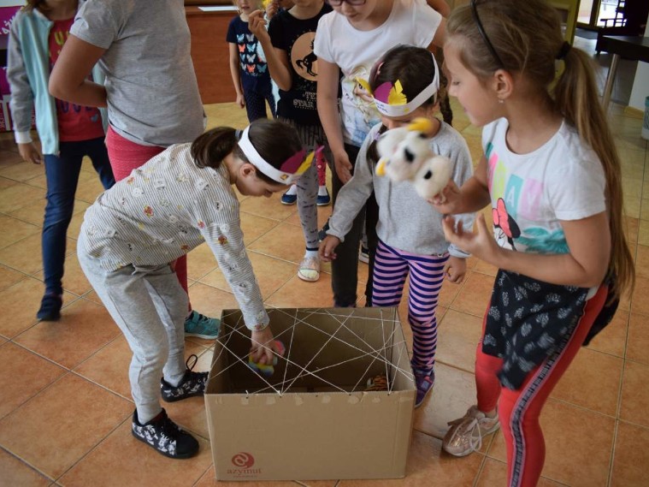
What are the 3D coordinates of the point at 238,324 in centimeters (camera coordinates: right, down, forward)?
(-24, 23, 156)

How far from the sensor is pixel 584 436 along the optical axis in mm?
1597

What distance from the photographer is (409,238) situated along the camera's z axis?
148 cm

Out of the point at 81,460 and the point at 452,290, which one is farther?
the point at 452,290

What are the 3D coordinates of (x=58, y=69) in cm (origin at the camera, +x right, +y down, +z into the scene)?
(-66, -43, 142)

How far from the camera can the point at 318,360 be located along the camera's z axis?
5.44 feet

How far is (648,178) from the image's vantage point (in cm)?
330

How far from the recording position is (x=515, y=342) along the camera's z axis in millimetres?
1145

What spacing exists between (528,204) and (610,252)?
18cm

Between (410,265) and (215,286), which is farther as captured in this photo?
(215,286)

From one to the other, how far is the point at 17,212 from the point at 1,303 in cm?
82

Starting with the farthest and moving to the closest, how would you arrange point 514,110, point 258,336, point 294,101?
point 294,101 → point 258,336 → point 514,110

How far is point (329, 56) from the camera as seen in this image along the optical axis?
1.63 m

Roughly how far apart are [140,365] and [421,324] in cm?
76

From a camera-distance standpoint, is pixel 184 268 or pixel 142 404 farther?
pixel 184 268

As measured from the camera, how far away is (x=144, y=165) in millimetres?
1338

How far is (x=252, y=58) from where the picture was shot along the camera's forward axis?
8.33 ft

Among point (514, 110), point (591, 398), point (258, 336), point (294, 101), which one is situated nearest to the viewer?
point (514, 110)

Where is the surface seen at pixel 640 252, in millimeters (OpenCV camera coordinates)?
(1437, 39, 2533)

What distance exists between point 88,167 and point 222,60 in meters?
1.57

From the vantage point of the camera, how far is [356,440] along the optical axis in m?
1.35

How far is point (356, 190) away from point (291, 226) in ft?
4.02

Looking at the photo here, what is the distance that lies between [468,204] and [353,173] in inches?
21.2
